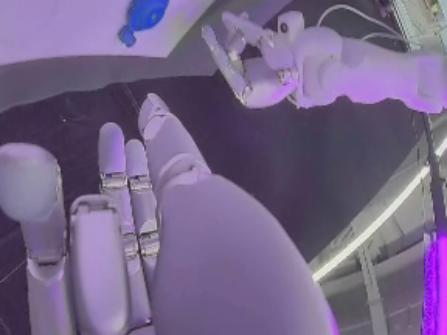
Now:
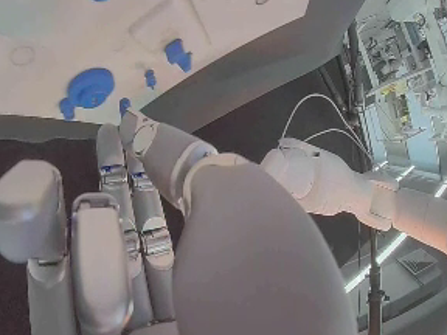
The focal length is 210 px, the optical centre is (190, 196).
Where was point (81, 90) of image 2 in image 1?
[140, 12]
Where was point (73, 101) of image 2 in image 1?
[133, 26]
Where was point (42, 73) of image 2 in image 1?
out of view
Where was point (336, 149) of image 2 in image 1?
[377, 38]
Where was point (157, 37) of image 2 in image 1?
out of view
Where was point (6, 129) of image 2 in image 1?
[67, 77]
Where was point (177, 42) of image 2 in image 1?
out of view
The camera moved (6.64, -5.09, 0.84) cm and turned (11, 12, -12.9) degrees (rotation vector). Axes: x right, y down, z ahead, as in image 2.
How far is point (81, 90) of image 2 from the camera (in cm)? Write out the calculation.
Match in image 1: (140, 12)
Lens distortion: too large to triangulate
Estimated depth ≈ 22.2 cm
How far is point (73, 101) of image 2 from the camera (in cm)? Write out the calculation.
Match in image 1: (133, 26)
Lens distortion: too large to triangulate
Estimated depth ≈ 22.9 cm
